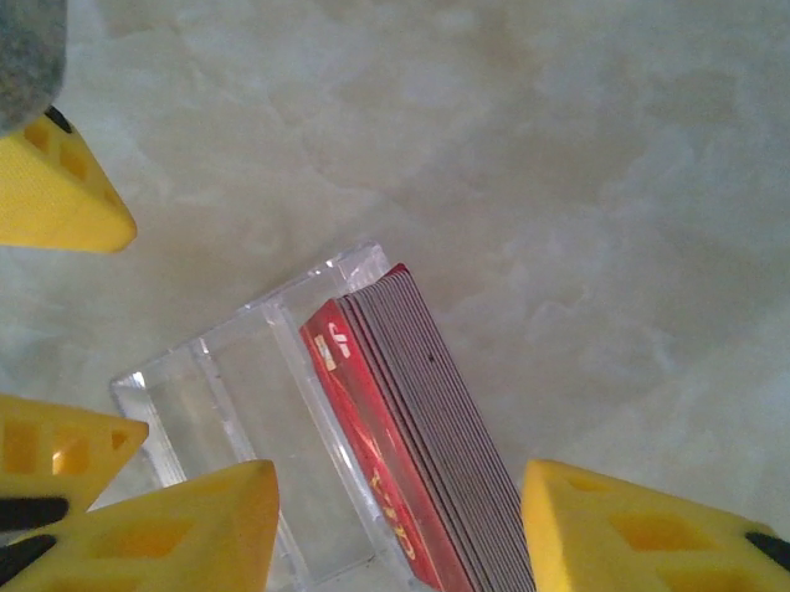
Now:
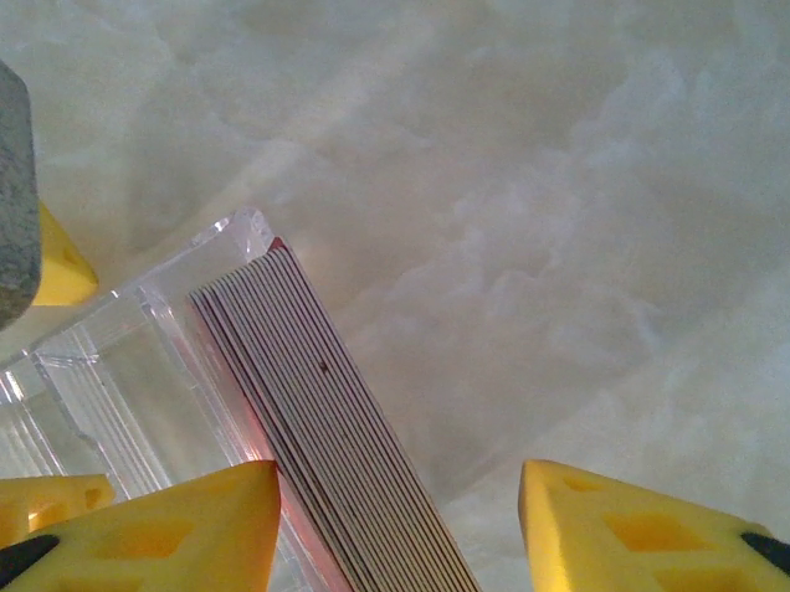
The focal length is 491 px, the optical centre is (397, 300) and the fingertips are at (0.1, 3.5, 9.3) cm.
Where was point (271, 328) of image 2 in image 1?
[395, 329]
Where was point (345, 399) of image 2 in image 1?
[447, 384]
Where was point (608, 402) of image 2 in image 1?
[630, 415]
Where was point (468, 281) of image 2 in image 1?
[514, 308]
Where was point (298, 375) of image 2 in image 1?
[413, 364]
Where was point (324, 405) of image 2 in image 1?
[431, 387]
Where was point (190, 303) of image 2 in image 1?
[334, 308]
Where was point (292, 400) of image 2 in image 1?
[408, 381]
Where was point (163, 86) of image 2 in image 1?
[271, 143]
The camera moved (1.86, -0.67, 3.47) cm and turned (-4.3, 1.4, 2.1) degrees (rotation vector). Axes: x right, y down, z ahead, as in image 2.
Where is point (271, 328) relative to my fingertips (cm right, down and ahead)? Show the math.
Match in image 1: (395, 329)
Lens distortion: small
Corrected for the turn = (395, 329) rotated by (4.3, -1.4, -2.1) degrees = (383, 292)
Parallax in x = 383 - 271 = 112 px
Pixels from centre = 383 - 397 = -14 px
Depth = (focal length * move right - pixels from centre * move ahead) / parallax = (491 * 1.86 - (-14) * 3.47) / 112 = (913.26 - (-48.58)) / 112 = 961.84 / 112 = 8.6 cm
Right of the camera = (x - centre x) * depth / focal length = (271 - 397) * 8.6 / 491 = -2.2 cm
Down from the camera = (y - centre y) * depth / focal length = (328 - 300) * 8.6 / 491 = 0.5 cm
Offset = (right, down, depth) - fingertips = (-2.2, 0.5, 8.6) - (0.1, 3.5, 9.3) = (-2.3, -3.0, -0.7) cm
Is that point where the fingertips would close? no
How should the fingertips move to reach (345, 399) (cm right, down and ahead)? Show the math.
Match in image 1: (447, 384)
Lens distortion: small
Corrected for the turn = (447, 384) rotated by (4.3, -1.4, -2.1) degrees = (437, 345)
Parallax in x = 437 - 345 = 92 px
Pixels from centre = 437 - 397 = 40 px
Depth = (focal length * move right - pixels from centre * move ahead) / parallax = (491 * 1.86 - 40 * 3.47) / 92 = (913.26 - 138.8) / 92 = 774.46 / 92 = 8.4 cm
Right of the camera = (x - centre x) * depth / focal length = (345 - 397) * 8.4 / 491 = -0.9 cm
Down from the camera = (y - centre y) * depth / focal length = (399 - 300) * 8.4 / 491 = 1.7 cm
Offset = (right, down, depth) - fingertips = (-0.9, 1.7, 8.4) - (0.1, 3.5, 9.3) = (-1.0, -1.8, -0.9) cm
Is that point where the fingertips would close? no
